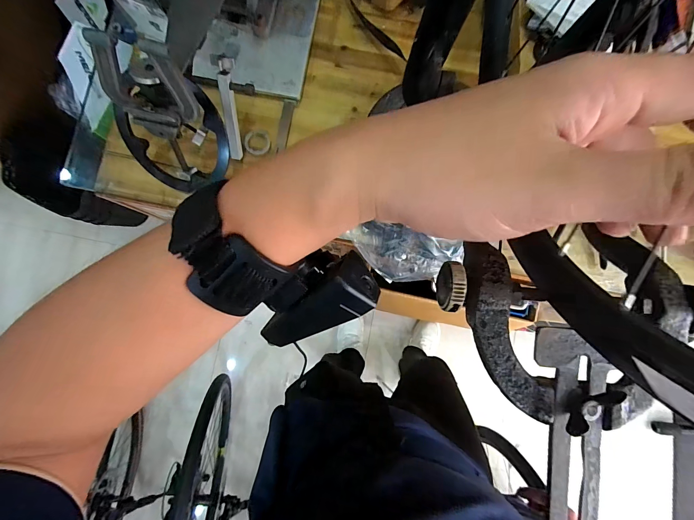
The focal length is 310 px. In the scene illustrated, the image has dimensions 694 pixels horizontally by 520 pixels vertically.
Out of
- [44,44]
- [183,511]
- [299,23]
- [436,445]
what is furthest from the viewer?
[44,44]

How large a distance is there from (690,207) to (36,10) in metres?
1.716

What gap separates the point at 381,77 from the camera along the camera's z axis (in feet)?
1.853

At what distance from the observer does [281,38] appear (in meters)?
0.553

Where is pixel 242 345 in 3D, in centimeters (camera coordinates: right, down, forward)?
(-42.4, 34.6, 125.7)

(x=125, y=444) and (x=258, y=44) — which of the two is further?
(x=125, y=444)

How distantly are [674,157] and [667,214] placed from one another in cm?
1.5

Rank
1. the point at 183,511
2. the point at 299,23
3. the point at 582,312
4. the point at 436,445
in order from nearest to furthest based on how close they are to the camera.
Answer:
the point at 582,312 < the point at 436,445 < the point at 299,23 < the point at 183,511

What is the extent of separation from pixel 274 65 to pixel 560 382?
60.8 cm

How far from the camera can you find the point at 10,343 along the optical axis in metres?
0.152

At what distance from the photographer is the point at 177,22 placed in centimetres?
46.9

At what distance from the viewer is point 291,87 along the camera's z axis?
0.542 meters

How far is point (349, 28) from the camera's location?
0.574 m

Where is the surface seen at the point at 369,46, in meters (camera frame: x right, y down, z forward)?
(0.042, -0.394, 0.571)

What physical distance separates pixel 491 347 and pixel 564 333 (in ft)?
0.123

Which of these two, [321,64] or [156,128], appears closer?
[156,128]

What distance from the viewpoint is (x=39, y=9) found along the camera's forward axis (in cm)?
105.7

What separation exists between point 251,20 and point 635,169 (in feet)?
2.149

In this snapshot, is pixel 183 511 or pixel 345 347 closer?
pixel 183 511

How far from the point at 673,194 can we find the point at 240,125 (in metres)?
0.589

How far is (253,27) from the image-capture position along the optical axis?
21.56 inches

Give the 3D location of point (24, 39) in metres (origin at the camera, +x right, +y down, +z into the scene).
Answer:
(-1.105, -0.757, 1.059)

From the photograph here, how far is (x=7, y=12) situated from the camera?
3.226 feet
